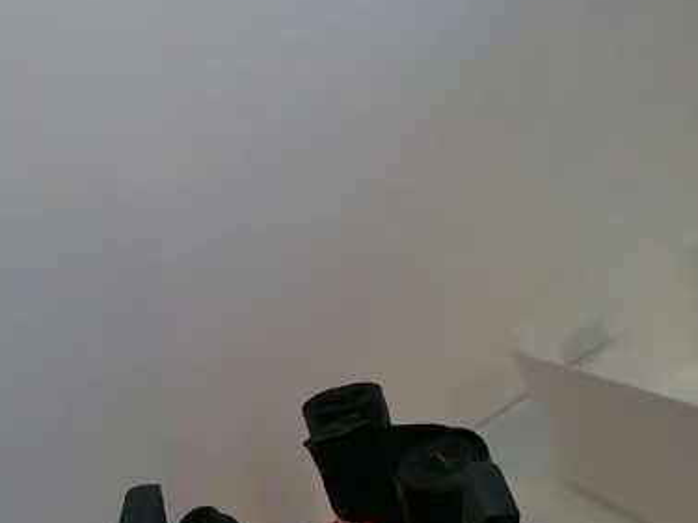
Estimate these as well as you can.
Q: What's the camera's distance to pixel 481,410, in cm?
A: 64.1
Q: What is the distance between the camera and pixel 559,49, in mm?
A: 652
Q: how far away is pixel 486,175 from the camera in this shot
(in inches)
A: 24.6
